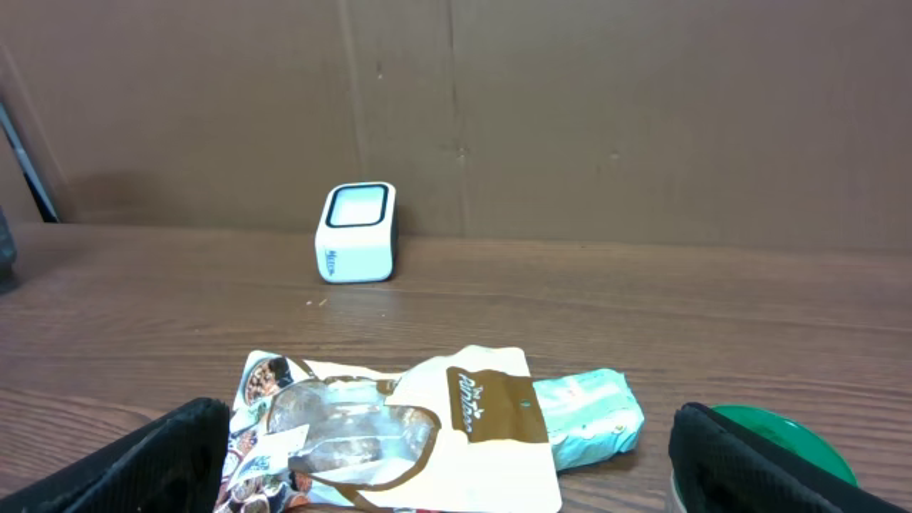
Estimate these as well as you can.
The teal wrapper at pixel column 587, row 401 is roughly 6 cm across.
